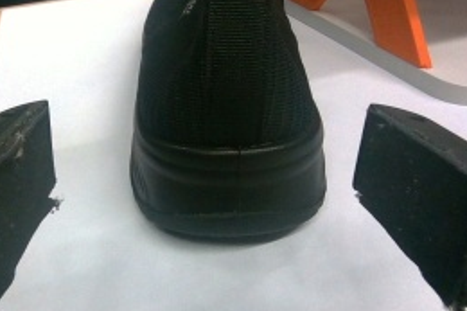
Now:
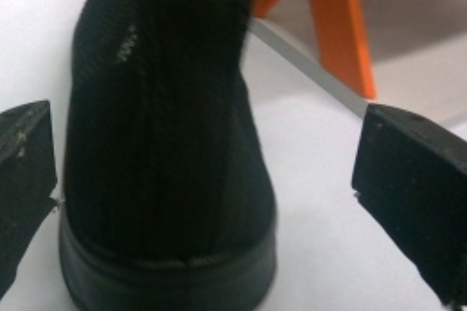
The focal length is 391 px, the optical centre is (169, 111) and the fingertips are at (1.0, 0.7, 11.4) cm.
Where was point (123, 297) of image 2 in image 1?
[184, 187]
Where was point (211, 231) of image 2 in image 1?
[257, 119]
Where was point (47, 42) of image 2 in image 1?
[122, 38]
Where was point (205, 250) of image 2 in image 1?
[254, 140]
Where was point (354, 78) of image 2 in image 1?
[410, 52]
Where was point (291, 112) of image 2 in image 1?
[345, 84]
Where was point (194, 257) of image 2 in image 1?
[244, 146]
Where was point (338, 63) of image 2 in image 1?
[393, 42]
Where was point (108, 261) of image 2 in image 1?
[173, 152]
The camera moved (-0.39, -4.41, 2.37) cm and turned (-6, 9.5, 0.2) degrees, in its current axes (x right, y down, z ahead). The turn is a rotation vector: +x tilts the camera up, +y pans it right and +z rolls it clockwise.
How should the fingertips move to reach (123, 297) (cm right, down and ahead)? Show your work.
In image 1: (184, 187)
Lens distortion: small
With the camera's turn undone = (184, 187) rotated by (6, -9.5, -0.2) degrees = (119, 146)
Disparity in y = 146 − 297 = -151 px
Pixels from centre = 146 − 111 = 35 px
Depth = (focal length × move down − pixels from centre × move ahead) ÷ disparity = (391 × (-4.41) − 35 × 2.37) ÷ (-151) = (-1724.31 − 82.95) ÷ (-151) = -1807.26 ÷ (-151) = 12.0 cm
Right of the camera = (x − centre x) × depth ÷ focal length = (123 − 169) × 12.0 ÷ 391 = -1.4 cm
Down from the camera = (y − centre y) × depth ÷ focal length = (297 − 111) × 12.0 ÷ 391 = 5.7 cm
Offset = (right, down, depth) − fingertips = (-1.4, 5.7, 12.0) − (1.0, 0.7, 11.4) = (-2.4, 5.0, 0.6) cm
Between the fingers? no
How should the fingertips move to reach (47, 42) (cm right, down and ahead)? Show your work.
In image 1: (122, 38)
Lens distortion: small
With the camera's turn undone = (122, 38) rotated by (6, -9.5, -0.2) degrees = (52, -9)
Disparity in y = -9 − 42 = -51 px
Pixels from centre = -9 − 111 = -120 px
Depth = (focal length × move down − pixels from centre × move ahead) ÷ disparity = (391 × (-4.41) − (-120) × 2.37) ÷ (-51) = (-1724.31 − (-284.4)) ÷ (-51) = -1439.91 ÷ (-51) = 28.2 cm
Right of the camera = (x − centre x) × depth ÷ focal length = (47 − 169) × 28.2 ÷ 391 = -8.8 cm
Down from the camera = (y − centre y) × depth ÷ focal length = (42 − 111) × 28.2 ÷ 391 = -5.0 cm
Offset = (right, down, depth) − fingertips = (-8.8, -5.0, 28.2) − (1.0, 0.7, 11.4) = (-9.8, -5.7, 16.8) cm
Between the fingers? no
